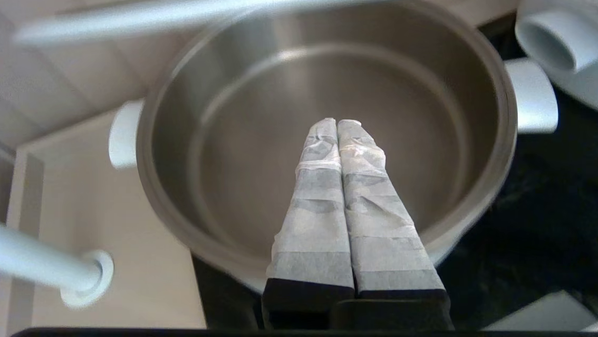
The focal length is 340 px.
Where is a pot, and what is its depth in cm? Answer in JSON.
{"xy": [385, 64], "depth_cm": 42.6}
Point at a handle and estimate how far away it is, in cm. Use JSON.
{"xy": [533, 90], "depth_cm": 30.5}
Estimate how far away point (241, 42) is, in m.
0.413
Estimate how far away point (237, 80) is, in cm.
43.2
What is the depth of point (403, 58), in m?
0.411
